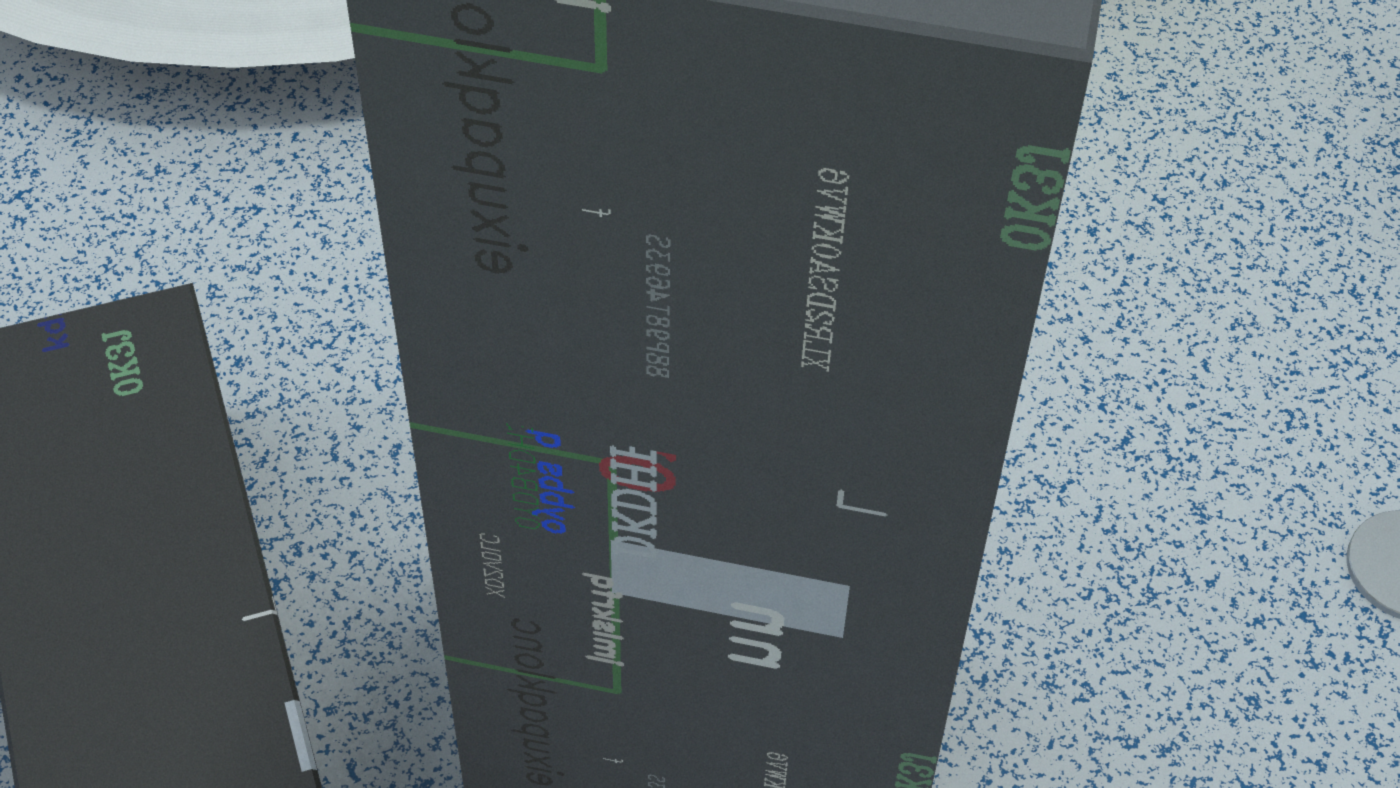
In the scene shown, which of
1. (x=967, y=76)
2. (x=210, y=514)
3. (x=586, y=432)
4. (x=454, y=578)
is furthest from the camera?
(x=210, y=514)

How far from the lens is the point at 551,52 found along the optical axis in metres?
0.211

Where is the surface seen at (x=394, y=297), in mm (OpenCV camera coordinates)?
(-35, -11, 248)

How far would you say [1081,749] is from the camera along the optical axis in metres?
0.392

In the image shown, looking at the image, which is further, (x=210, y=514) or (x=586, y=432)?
(x=210, y=514)

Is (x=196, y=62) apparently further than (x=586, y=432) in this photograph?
Yes

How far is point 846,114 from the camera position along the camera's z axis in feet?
0.687

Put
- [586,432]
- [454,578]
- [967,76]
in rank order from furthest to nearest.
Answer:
[454,578] → [586,432] → [967,76]

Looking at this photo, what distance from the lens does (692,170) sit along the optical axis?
0.220 meters

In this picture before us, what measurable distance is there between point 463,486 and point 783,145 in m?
0.080

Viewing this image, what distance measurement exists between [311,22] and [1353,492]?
24.2cm

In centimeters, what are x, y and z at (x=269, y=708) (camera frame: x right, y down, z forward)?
(-6.9, 5.0, 34.9)

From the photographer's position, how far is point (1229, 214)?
0.471 m

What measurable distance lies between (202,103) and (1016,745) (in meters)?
0.231

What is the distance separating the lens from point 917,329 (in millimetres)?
232

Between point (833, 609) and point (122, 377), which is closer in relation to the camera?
point (833, 609)

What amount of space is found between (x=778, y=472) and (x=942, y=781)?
146mm

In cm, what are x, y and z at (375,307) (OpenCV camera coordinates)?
(-6.7, -1.8, 45.1)

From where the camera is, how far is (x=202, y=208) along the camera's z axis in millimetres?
467

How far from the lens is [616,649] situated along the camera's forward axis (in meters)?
0.299

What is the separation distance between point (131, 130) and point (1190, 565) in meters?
0.246

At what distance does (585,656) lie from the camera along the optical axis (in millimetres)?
303

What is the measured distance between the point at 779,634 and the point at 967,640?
4.93 inches
